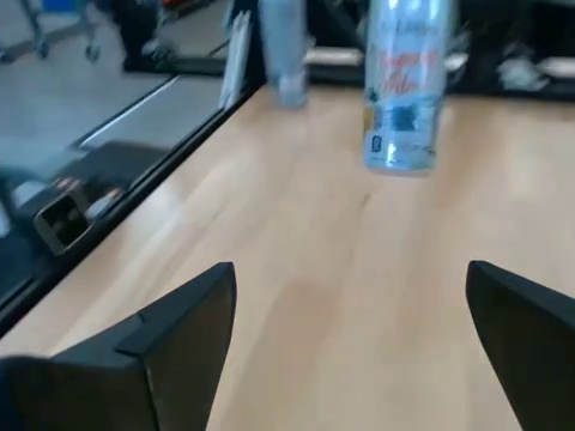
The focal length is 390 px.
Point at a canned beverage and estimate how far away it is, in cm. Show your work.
Position in the image: (405, 73)
Opposite edges: (366, 81), (443, 87)
Size in the image = √((443 − 366)² + (87 − 81)²) = 77 px
Actual size ≈ 5.4 cm
Distance = focal length × actual size ÷ size in the image = 390 × 5.4 ÷ 77 = 27.4 cm
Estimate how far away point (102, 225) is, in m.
0.377
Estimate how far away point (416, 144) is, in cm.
28.1
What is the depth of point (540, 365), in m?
0.076
